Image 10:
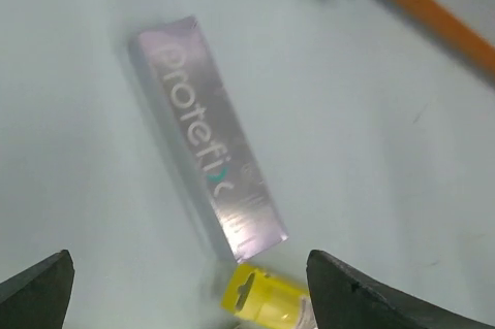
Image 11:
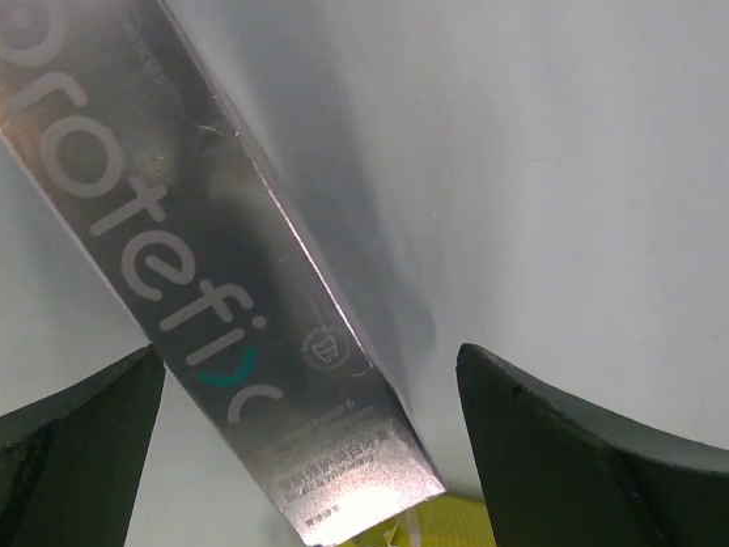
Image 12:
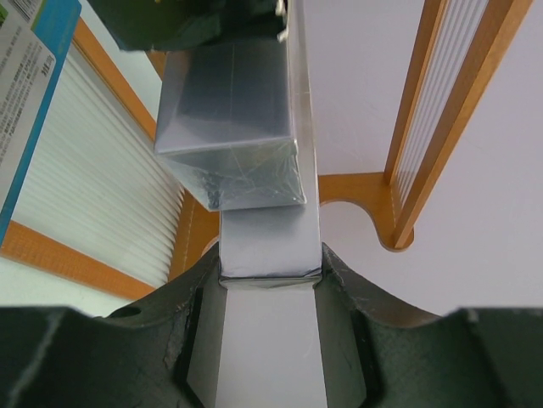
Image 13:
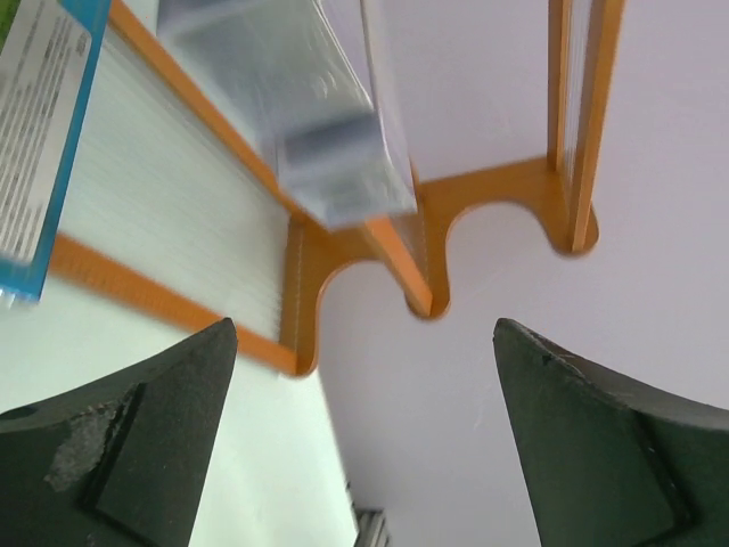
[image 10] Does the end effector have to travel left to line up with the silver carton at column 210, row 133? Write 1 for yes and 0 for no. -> 0
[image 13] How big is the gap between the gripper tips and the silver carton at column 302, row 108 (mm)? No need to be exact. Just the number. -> 71
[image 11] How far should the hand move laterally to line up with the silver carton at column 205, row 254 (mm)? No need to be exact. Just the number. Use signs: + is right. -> -23
